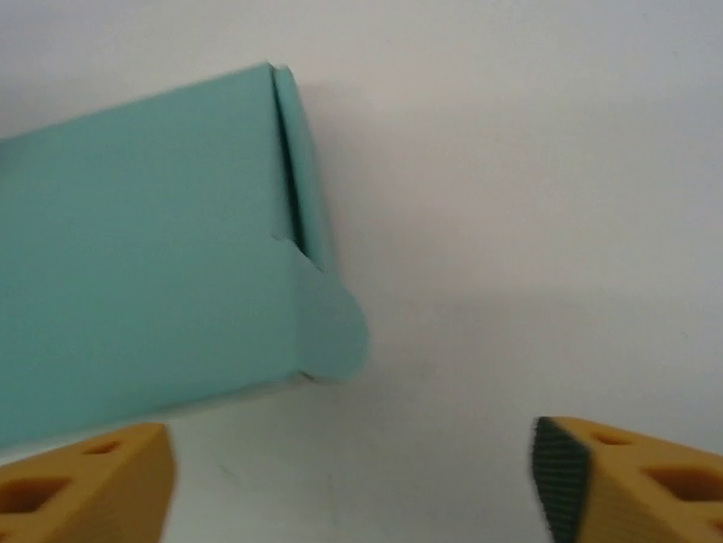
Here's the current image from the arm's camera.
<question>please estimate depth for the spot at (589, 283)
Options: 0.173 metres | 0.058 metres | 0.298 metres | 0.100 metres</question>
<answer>0.173 metres</answer>
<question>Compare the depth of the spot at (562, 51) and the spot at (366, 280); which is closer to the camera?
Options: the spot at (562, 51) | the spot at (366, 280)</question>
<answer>the spot at (366, 280)</answer>
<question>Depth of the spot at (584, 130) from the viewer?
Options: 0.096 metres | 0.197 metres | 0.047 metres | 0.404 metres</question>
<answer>0.197 metres</answer>
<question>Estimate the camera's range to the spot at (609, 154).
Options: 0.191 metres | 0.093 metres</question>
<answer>0.191 metres</answer>
